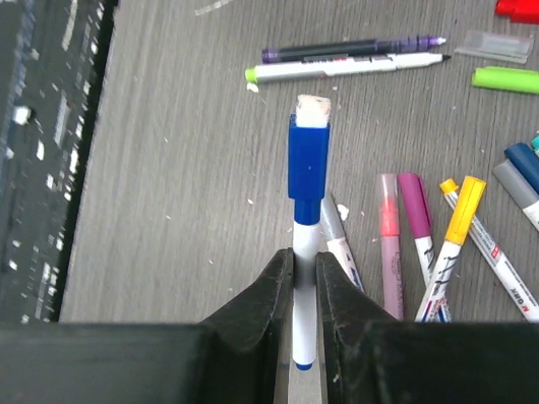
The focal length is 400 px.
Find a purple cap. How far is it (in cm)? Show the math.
Location: (412, 186)
Edges: (408, 173), (425, 236)
Size in pixels = sqrt((425 - 408)^2 + (236 - 173)^2) = 65 px
Physical size ≈ 4.0 cm
Depth = focal length * physical size / size in pixels = 400 * 4.0 / 65 = 24.6 cm
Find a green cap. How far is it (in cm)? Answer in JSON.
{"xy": [489, 77], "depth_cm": 24.3}
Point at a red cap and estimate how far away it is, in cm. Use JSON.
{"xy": [532, 9], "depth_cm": 24.0}
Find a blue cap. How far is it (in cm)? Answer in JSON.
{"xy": [521, 154], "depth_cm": 23.7}
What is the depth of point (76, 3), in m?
0.302
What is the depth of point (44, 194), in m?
0.297
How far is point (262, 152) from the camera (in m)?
0.273
